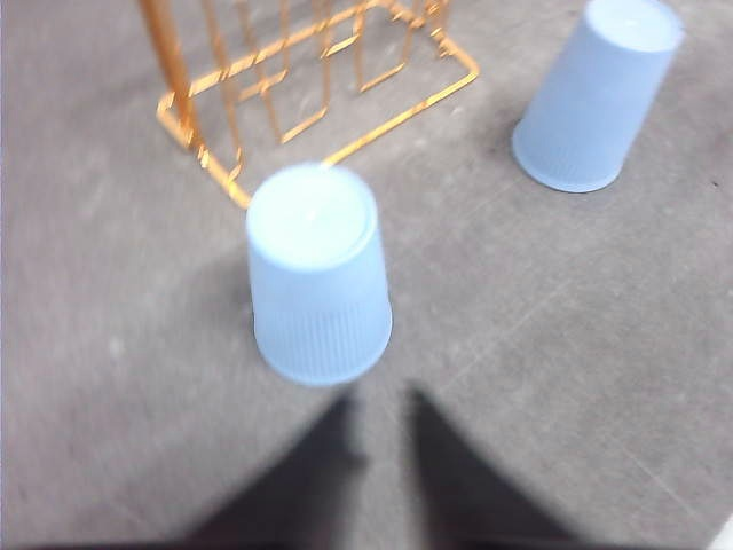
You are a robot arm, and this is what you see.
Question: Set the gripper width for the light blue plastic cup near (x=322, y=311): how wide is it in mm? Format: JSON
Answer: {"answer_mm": 65}

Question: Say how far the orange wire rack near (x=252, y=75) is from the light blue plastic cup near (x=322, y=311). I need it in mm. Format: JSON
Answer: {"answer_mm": 274}

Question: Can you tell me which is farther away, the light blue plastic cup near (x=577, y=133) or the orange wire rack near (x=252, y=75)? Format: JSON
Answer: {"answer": "orange wire rack"}

